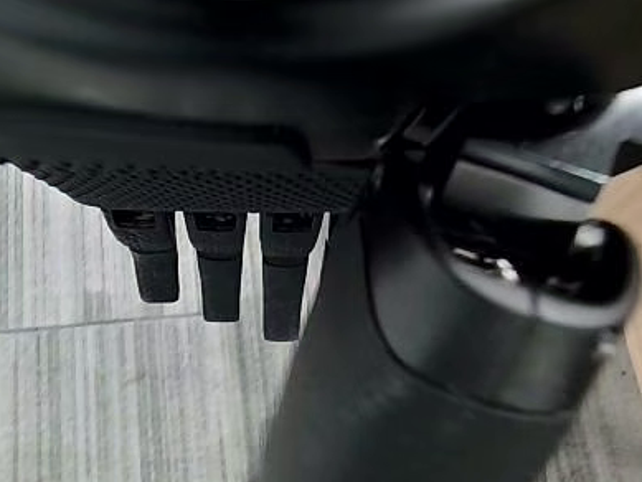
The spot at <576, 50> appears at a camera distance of 52 mm.
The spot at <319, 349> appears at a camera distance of 68 mm.
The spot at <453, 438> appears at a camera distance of 58 mm.
